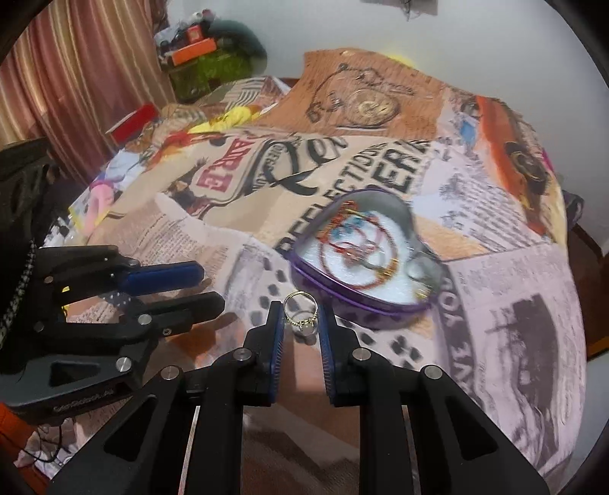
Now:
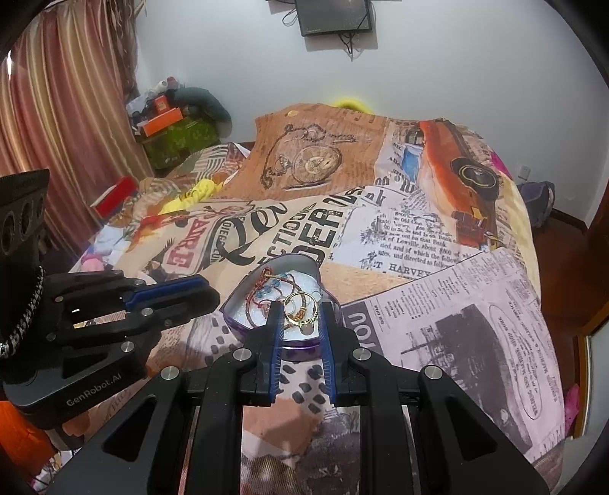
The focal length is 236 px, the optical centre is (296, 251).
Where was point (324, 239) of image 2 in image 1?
[400, 183]
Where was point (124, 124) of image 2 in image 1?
[150, 54]
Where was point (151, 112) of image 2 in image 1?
[181, 42]
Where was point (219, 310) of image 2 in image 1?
[275, 249]
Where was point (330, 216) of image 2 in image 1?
[405, 160]
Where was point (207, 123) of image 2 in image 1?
[240, 58]
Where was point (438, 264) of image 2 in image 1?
[512, 242]
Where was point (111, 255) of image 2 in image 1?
[123, 181]
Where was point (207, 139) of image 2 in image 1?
[239, 73]
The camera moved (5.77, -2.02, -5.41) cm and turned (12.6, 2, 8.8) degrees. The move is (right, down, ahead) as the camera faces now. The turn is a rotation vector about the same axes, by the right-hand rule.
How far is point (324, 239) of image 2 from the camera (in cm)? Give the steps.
Match in image 1: (400, 183)
Lens distortion: too large to triangulate
Estimated depth ≈ 29.1 cm
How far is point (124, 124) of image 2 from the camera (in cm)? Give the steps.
Match in image 1: (150, 54)
Lens distortion: too large to triangulate
Estimated depth ≈ 124.7 cm
